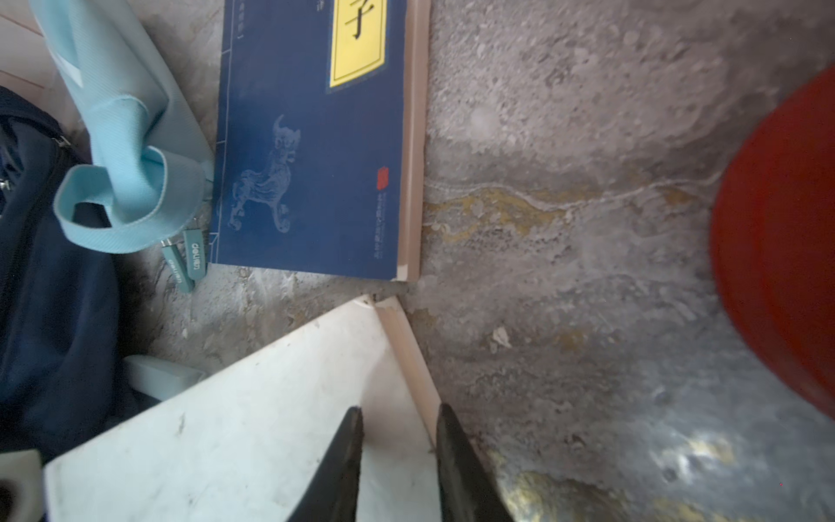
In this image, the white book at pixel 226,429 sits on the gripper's left.
